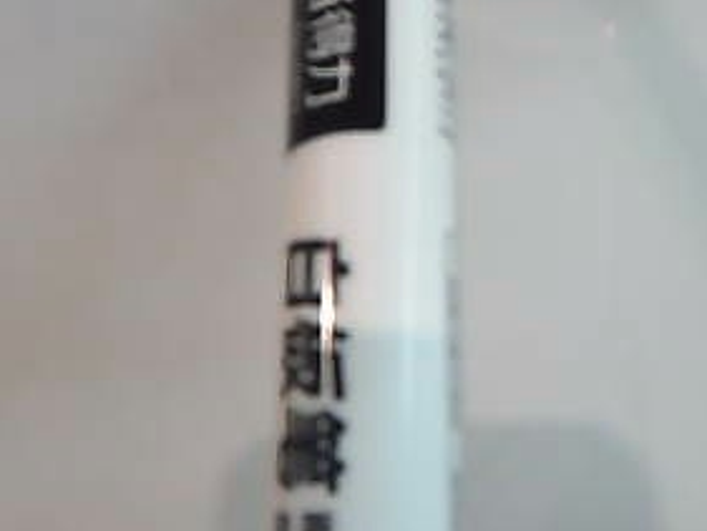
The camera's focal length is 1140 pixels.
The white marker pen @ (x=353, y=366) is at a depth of 8.8 centimetres.
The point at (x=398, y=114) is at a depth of 9.6 centimetres.
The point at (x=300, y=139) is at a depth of 9.6 centimetres.
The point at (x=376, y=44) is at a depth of 9.8 centimetres.
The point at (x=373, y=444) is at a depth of 8.6 centimetres.
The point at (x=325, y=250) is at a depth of 9.2 centimetres.
